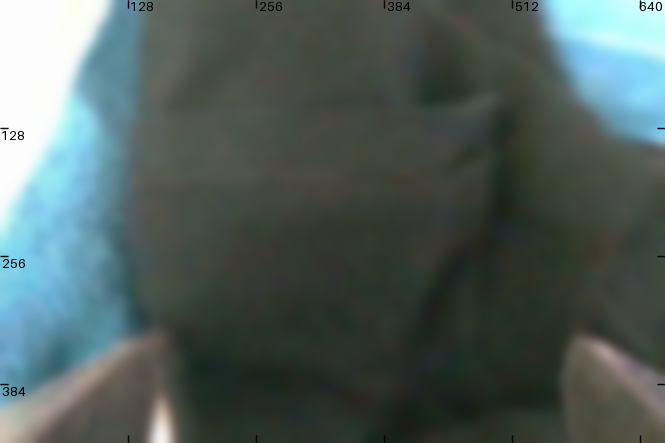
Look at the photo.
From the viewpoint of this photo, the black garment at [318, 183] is 16cm away.
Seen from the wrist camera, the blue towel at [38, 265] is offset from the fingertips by 7cm left.
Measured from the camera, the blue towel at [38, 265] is 16cm away.
